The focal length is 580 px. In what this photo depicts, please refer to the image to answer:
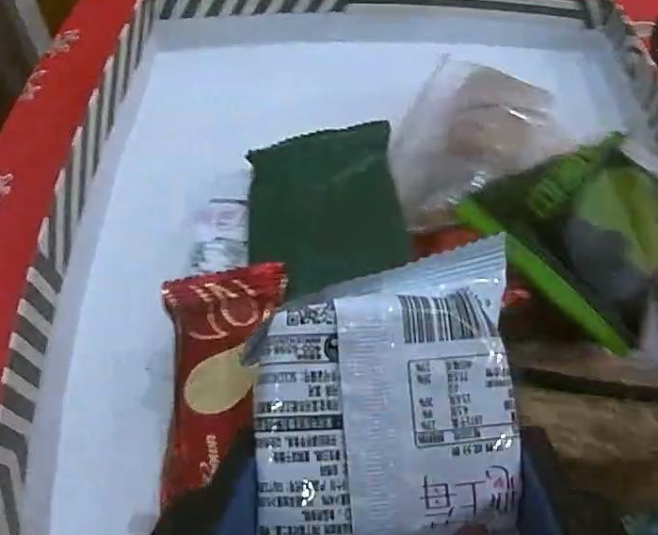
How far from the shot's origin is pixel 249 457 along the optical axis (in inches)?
4.10

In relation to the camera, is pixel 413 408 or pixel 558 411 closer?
pixel 413 408

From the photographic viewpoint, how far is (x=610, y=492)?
0.123 meters

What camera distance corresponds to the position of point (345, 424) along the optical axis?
106 millimetres

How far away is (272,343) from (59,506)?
106 mm

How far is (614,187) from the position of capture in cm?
13.6

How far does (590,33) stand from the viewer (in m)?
0.247

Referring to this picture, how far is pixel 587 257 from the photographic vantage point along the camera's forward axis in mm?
140

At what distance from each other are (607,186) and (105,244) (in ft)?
0.565

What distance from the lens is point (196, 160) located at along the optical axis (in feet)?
0.744

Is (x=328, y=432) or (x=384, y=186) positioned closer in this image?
(x=328, y=432)

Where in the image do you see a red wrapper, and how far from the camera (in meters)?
(208,380), 0.145 meters

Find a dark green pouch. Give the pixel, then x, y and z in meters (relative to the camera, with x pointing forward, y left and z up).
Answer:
(326, 210), at (0.178, 0.001, 0.018)

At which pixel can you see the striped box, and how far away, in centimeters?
[84, 170], 19.6 centimeters

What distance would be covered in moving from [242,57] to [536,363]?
19.3 centimetres

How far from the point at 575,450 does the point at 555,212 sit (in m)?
0.062

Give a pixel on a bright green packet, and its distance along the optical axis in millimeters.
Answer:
(594, 229), 138 millimeters

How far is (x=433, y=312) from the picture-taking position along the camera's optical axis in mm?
114

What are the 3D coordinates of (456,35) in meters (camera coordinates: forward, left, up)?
(0.255, -0.058, 0.111)

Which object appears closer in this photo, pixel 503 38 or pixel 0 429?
pixel 0 429

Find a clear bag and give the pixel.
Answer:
(481, 116)

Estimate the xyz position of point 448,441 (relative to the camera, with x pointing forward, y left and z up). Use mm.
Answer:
(104, -22, -33)

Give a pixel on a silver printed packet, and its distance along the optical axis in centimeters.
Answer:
(387, 398), 10.7 centimeters
